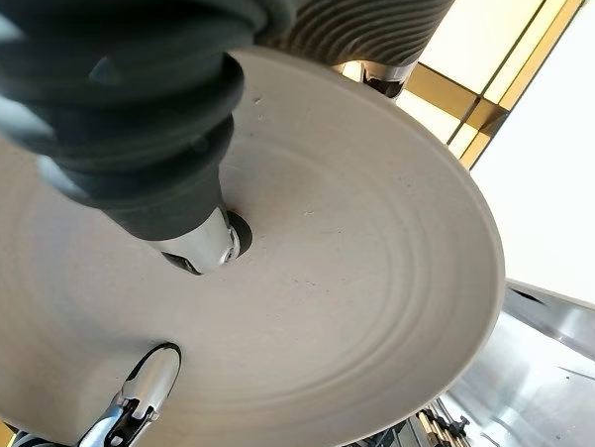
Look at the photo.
Query: What depth would a depth sensor at the camera report for the spot at (232,197)? No need to be exact. Don't use digits.
Result: One hundred twenty-one millimetres
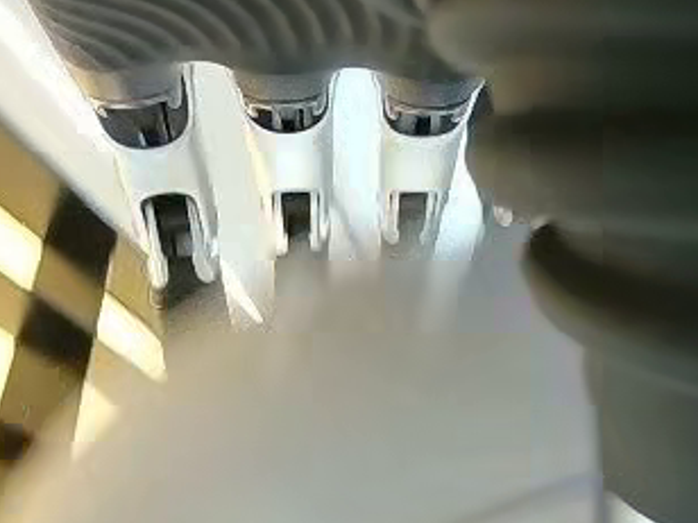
Query: What depth would a depth sensor at the camera report for the spot at (631,408)? No need to be exact. Don't use digits.
Result: Seventy-one millimetres
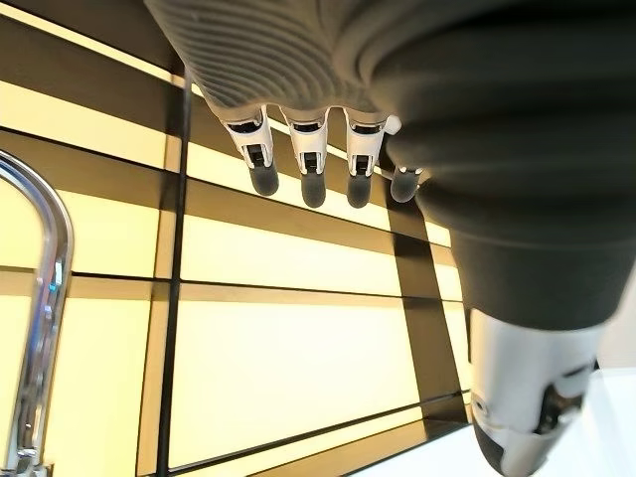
Query: What depth would a depth sensor at the camera report for the spot at (471,47)? No need to be exact. Don't use digits.
Result: Forty-five millimetres
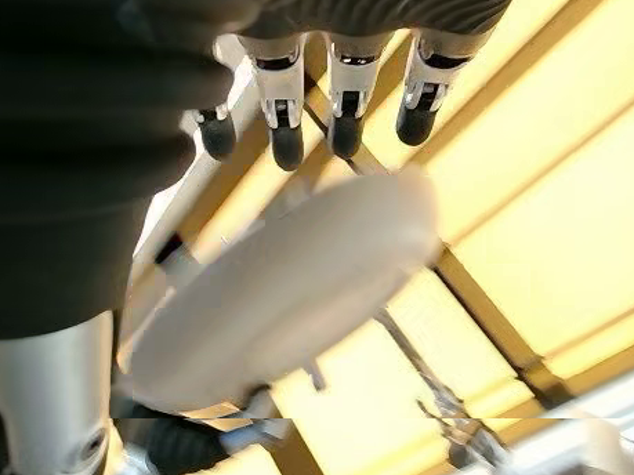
Query: What depth would a depth sensor at the camera report for the spot at (500,348)? No need to be exact. Don't use digits.
Result: Six hundred eighty-seven millimetres
